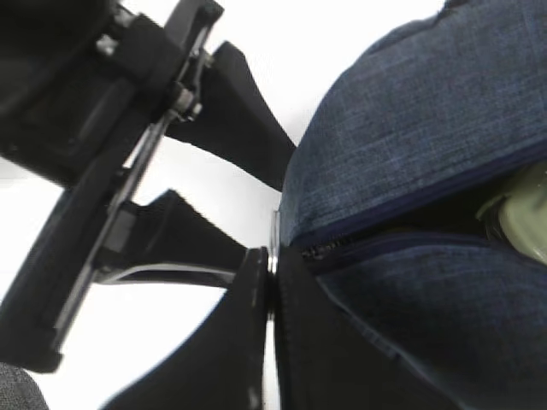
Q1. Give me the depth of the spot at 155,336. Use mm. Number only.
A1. 291

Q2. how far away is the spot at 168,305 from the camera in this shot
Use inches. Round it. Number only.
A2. 12

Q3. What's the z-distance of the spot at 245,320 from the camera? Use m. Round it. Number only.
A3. 0.08

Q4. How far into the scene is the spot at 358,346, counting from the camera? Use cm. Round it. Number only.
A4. 7

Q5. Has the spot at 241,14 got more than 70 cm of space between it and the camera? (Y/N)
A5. N.

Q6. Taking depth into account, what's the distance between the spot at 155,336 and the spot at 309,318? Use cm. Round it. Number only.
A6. 24

